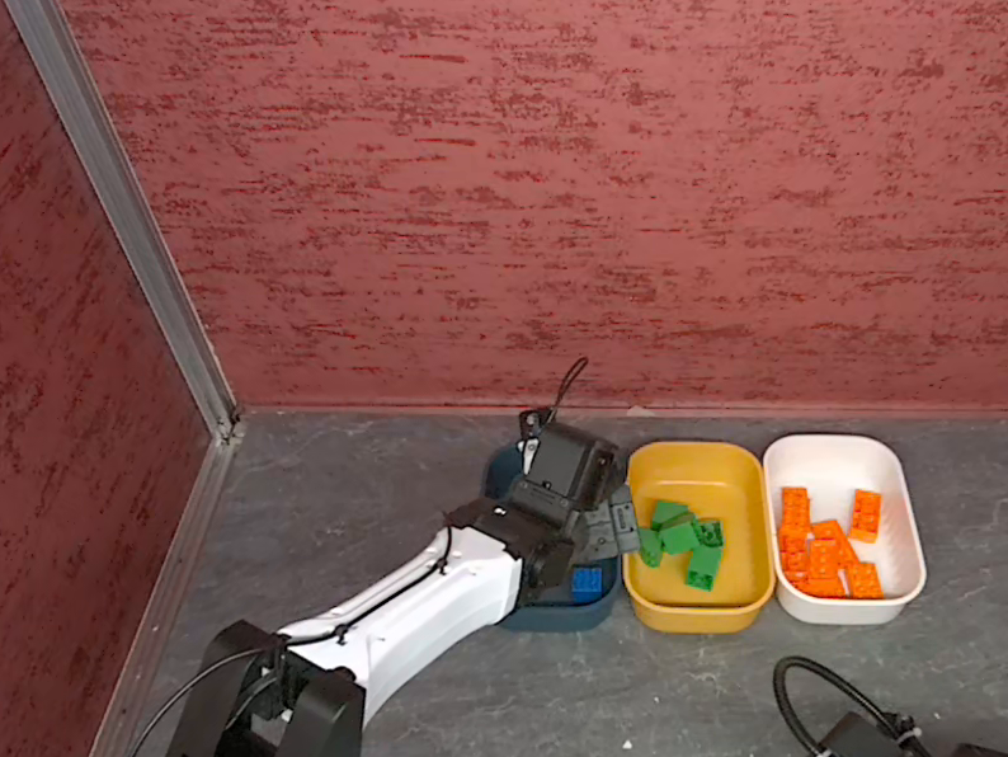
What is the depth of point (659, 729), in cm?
95.2
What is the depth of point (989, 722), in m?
0.967
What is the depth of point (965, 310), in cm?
113.4
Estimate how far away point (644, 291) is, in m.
1.111
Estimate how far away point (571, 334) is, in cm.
116.9
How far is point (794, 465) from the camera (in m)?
1.123
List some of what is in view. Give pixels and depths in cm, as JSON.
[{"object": "orange long lego brick", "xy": [861, 581], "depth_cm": 104.6}, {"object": "teal plastic bin", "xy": [559, 596], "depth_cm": 102.0}, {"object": "white plastic bin", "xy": [834, 469], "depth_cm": 112.5}, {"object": "yellow plastic bin", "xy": [722, 483], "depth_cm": 113.9}]
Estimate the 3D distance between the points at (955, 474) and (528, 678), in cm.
60.6
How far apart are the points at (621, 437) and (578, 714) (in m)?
0.401
